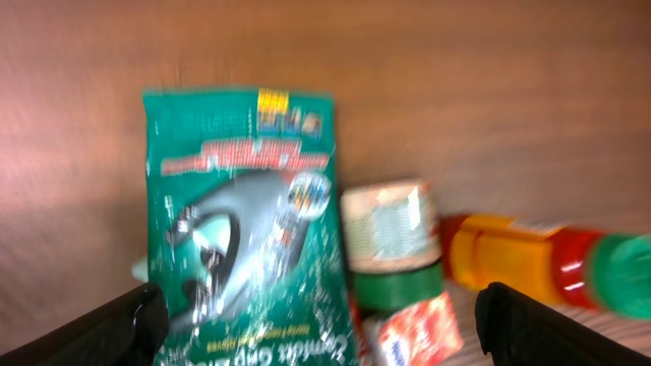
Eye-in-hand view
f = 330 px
### Guess how far the bottle is from the lens. I need it in centimeters. Just the number.
17.2

### can u tell if the bottle is left or right of gripper
right

### Measured only along the gripper's pointing direction, how far away from the fingertips is the green lid at (620,265), in centimeters? Just the number.
5.5

### Before grasping the green lid at (620,265), should you move the gripper right? (Y/N)
Y

